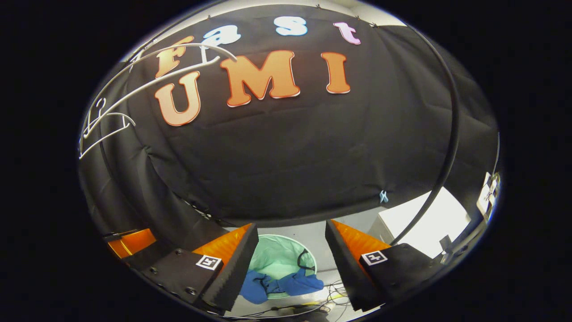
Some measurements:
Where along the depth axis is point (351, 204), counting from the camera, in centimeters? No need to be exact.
Its depth is about 116 cm.
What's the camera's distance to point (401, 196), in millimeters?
I'd say 1173 mm.
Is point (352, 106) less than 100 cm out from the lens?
yep
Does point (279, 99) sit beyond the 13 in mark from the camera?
yep
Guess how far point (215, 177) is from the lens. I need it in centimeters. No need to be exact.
81 cm.
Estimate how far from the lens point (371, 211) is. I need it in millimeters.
Depth: 1197 mm.
